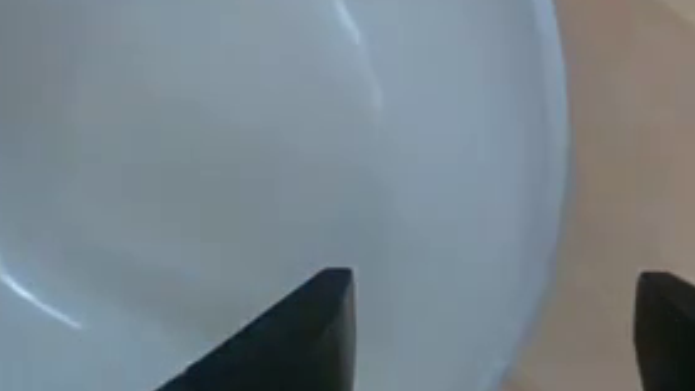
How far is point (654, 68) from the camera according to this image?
179 mm

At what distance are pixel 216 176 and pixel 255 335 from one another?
0.109 metres

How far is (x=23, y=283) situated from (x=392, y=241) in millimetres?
84

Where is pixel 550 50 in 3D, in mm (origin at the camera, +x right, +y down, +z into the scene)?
(29, -21, 111)

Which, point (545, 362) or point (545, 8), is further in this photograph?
point (545, 362)

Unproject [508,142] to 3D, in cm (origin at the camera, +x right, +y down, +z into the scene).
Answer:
(2.8, -0.9, 13.5)

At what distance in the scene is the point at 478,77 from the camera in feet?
0.481

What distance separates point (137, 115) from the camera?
0.615 feet

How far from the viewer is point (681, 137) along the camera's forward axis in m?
0.181

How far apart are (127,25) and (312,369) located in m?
0.128

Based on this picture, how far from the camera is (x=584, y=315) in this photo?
0.190 m

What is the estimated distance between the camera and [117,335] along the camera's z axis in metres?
0.191

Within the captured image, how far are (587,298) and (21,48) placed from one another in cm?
14.1

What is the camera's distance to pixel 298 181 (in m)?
0.185

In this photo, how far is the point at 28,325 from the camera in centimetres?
18.4

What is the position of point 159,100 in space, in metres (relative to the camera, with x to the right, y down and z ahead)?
(-0.042, -0.022, 0.187)

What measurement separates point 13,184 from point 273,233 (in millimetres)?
59

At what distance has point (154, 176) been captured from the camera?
0.622 feet

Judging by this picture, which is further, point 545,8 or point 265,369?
point 545,8

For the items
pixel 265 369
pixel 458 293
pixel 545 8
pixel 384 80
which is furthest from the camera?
pixel 384 80

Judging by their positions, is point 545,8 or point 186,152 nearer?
point 545,8

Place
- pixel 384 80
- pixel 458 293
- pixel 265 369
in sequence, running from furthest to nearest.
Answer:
pixel 384 80 → pixel 458 293 → pixel 265 369

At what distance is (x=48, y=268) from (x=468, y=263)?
0.329 feet
